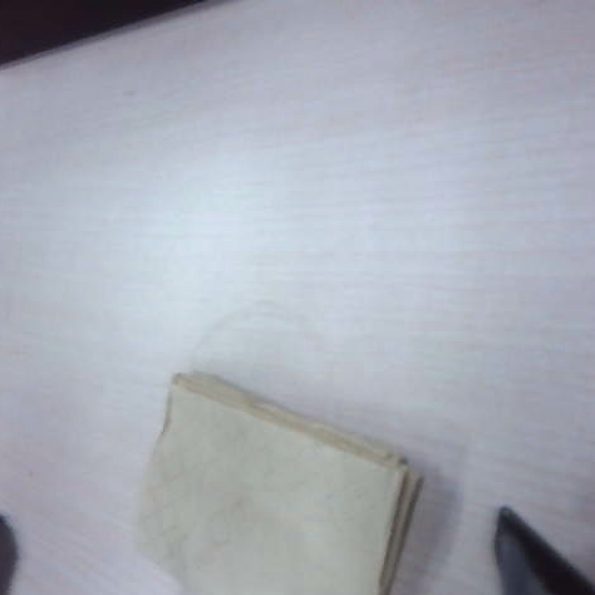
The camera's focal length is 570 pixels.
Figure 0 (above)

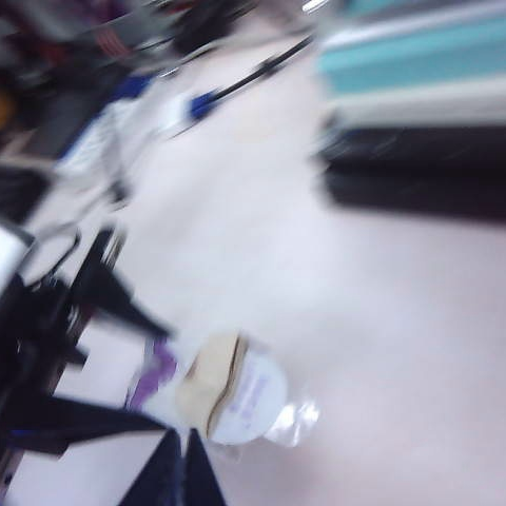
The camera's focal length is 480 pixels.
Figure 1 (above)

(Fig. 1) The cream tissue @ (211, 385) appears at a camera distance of 21.6 cm.
